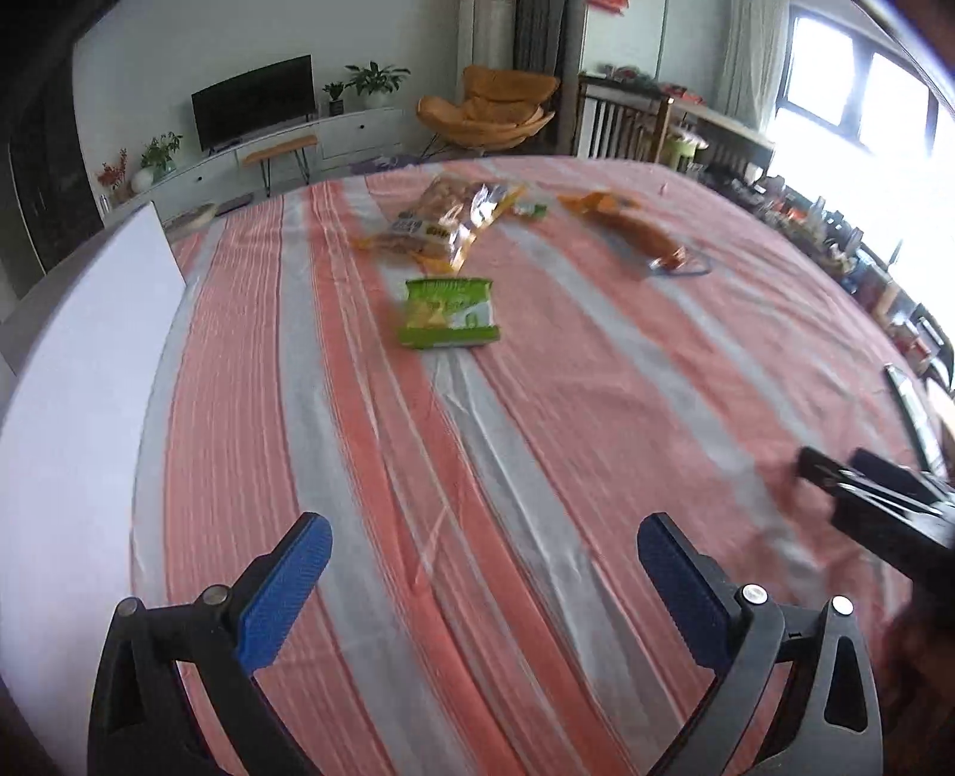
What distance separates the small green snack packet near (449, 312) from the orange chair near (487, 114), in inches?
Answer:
82 inches.
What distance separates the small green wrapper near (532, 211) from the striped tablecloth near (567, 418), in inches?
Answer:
10 inches.
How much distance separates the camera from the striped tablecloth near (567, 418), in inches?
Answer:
7 inches.
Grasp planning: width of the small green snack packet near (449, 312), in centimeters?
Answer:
5 centimeters.
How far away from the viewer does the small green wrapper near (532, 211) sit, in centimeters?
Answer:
32 centimeters.
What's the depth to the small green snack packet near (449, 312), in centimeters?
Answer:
20 centimeters.
